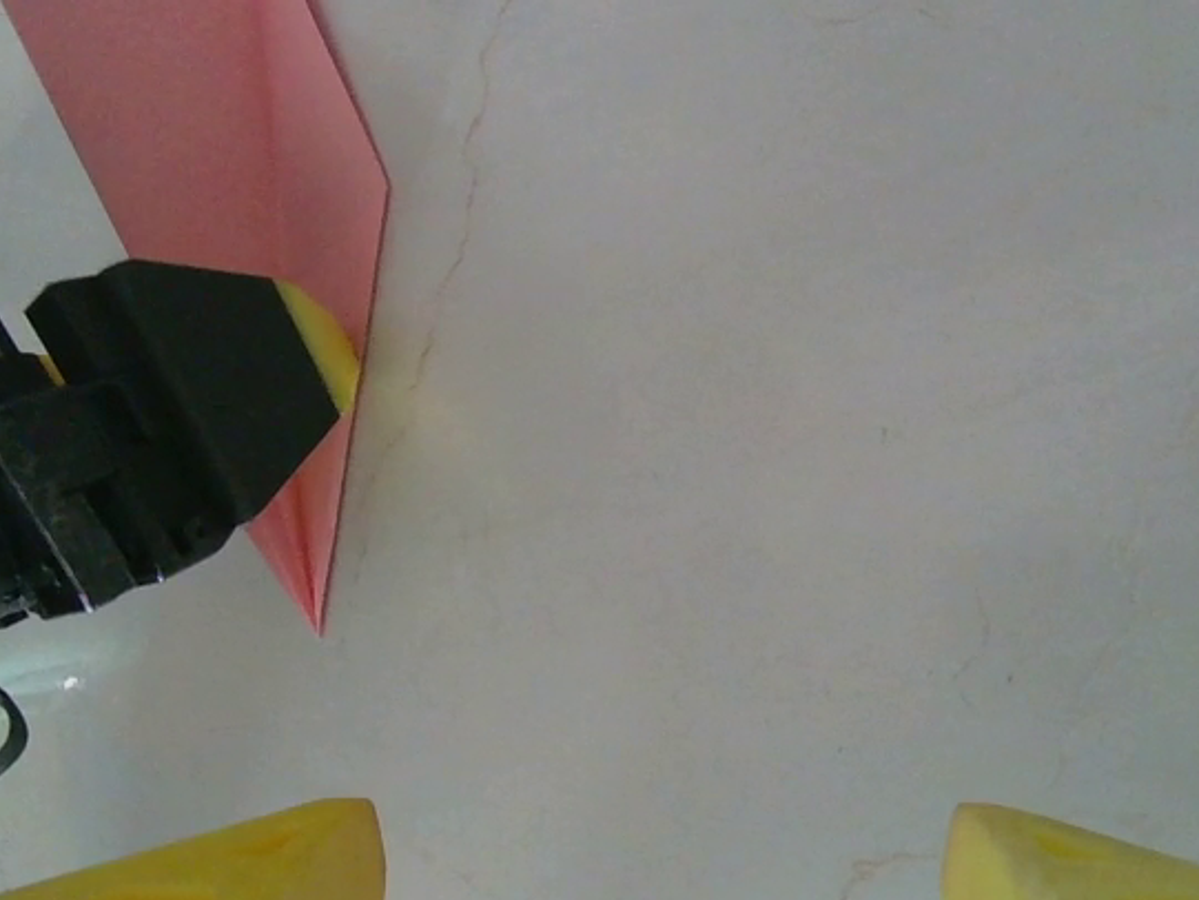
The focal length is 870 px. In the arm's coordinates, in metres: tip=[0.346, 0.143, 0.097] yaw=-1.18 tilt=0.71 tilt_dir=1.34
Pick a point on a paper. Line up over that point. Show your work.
Paper: at (216, 127)
Spot straight below the gripper: (920, 686)
Offset right in the picture ~ -0.214 m
Offset up in the picture ~ 0.143 m
Picture right, in the arm's axes = (cos(yaw), sin(yaw)) = (cos(-1.18), sin(-1.18)) = (0.381, -0.925)
Picture up, in the arm's axes = (-sin(yaw), cos(yaw)) = (0.925, 0.381)
Move = offset right * picture right + offset up * picture up = -0.214 * (0.381, -0.925) + 0.143 * (0.925, 0.381) = (0.051, 0.252) m
Target = tip + move = (0.346, 0.143) + (0.051, 0.252) = (0.397, 0.395) m
Distance to move = sqrt(0.051**2 + 0.252**2) = 0.257 m
Lined up to begin with (within 0.02 m)? 0.257 >= 0.02, so no
